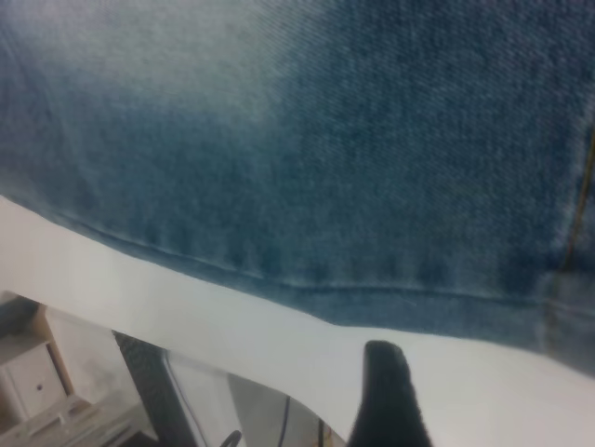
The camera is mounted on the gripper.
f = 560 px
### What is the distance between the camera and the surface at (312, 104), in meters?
The estimated depth of the surface at (312, 104) from the camera is 0.154 meters.

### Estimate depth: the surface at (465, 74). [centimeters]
The surface at (465, 74) lies at roughly 12.6 centimeters from the camera.

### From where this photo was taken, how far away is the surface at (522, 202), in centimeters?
Seen from the camera, the surface at (522, 202) lies at a depth of 12.9 centimeters.

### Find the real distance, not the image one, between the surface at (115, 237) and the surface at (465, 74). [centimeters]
From the surface at (115, 237) to the surface at (465, 74) it is 17.4 centimeters.

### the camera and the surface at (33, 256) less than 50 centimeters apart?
yes

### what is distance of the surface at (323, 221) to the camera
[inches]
The distance from the camera to the surface at (323, 221) is 6.6 inches.

